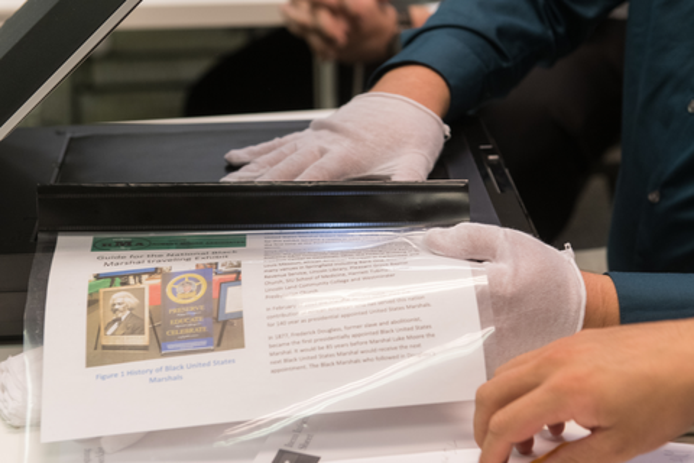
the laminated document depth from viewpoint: 46.5 centimeters
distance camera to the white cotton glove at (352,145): 63.4 centimeters
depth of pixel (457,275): 48.5 centimeters
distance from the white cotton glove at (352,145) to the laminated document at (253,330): 21.8 centimeters
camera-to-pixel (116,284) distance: 47.9 centimeters
